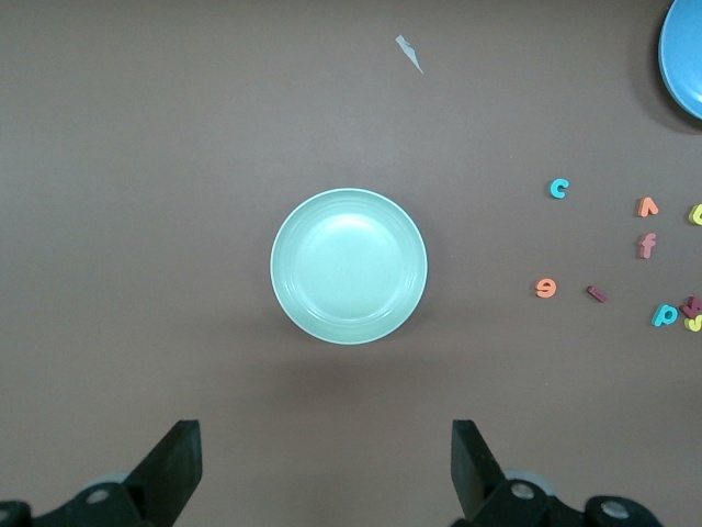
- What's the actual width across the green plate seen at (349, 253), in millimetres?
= 196
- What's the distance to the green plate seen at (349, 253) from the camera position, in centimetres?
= 55
